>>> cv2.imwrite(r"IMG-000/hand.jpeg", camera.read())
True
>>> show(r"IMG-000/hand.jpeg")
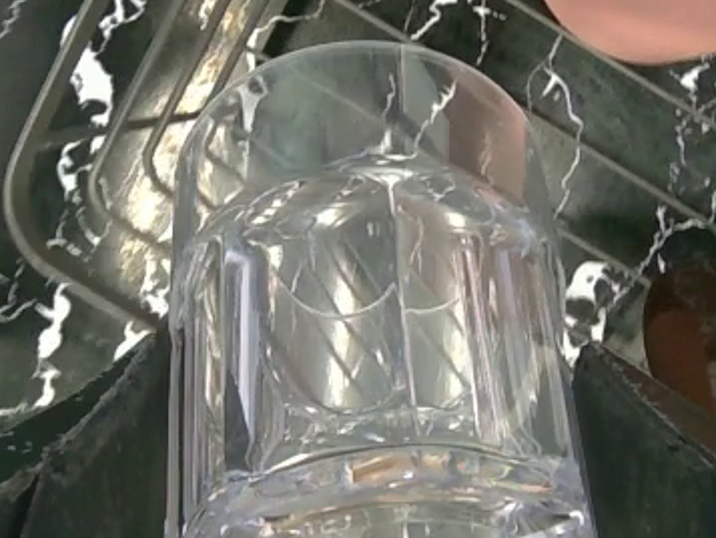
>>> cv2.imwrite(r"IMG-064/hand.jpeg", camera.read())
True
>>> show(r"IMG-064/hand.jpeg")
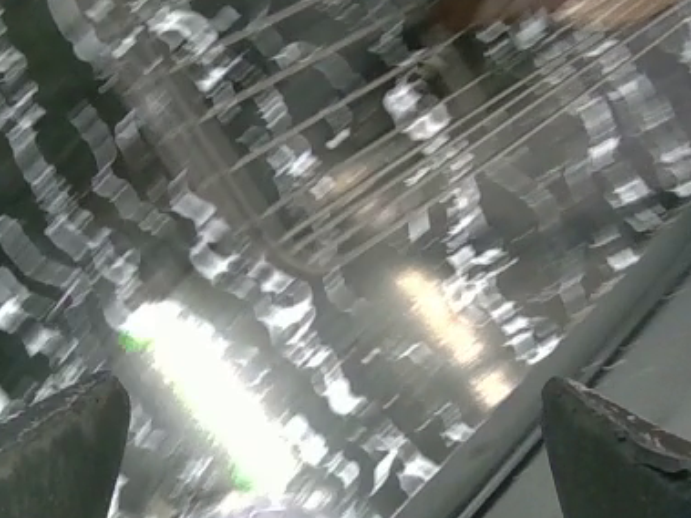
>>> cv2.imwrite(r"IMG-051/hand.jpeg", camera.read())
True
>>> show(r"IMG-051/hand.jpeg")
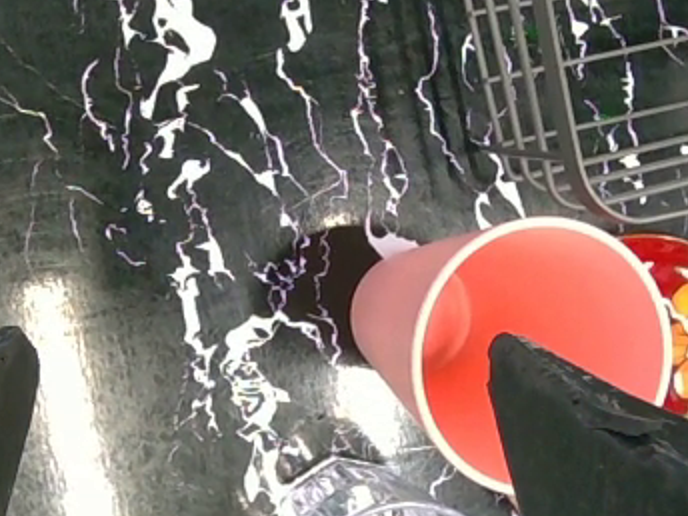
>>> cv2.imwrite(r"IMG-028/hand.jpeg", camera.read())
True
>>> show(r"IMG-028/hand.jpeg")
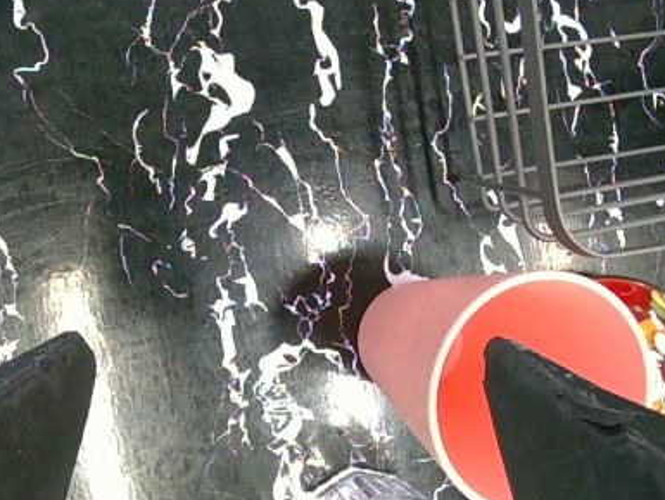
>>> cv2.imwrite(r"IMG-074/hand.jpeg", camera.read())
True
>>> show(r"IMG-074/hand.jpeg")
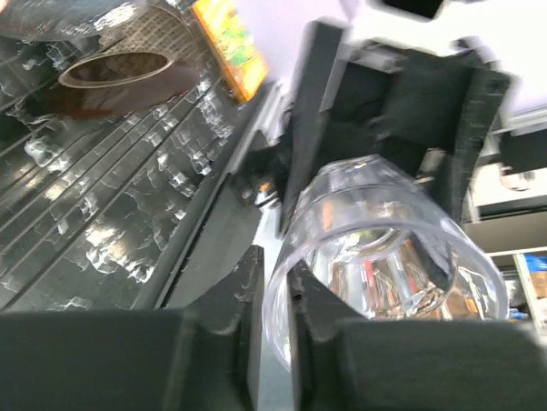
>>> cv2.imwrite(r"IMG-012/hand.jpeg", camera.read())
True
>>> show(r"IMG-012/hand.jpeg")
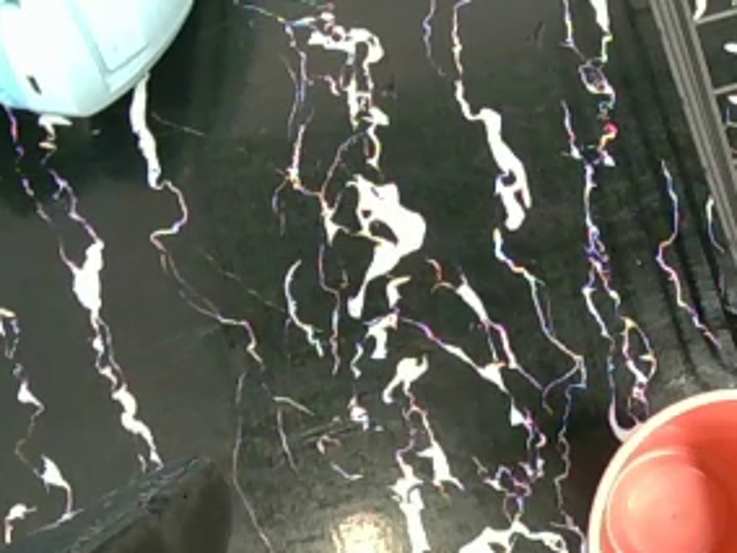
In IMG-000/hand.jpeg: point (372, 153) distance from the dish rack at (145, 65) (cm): 20.0
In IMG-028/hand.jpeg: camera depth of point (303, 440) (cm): 34.7
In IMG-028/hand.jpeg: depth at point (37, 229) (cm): 31.2
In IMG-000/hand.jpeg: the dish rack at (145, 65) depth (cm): 30.5
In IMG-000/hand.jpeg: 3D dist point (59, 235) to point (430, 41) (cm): 17.0
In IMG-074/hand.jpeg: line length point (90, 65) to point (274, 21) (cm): 54.5
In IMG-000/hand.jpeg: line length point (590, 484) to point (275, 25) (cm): 22.0
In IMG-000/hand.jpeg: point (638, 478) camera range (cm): 11.0
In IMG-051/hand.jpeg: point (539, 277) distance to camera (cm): 29.8
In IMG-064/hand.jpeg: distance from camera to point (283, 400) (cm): 39.1
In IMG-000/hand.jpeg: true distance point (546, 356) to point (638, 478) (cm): 2.5
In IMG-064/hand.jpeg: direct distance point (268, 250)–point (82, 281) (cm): 10.2
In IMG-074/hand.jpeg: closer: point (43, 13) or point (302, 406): point (302, 406)
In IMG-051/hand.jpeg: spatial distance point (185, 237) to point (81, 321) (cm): 5.9
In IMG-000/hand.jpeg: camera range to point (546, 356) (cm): 12.7
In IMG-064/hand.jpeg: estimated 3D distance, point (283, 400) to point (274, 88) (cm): 18.2
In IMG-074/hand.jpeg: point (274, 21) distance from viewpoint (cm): 81.8
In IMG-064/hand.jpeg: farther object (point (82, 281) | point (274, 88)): point (274, 88)
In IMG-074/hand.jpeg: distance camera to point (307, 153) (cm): 18.3
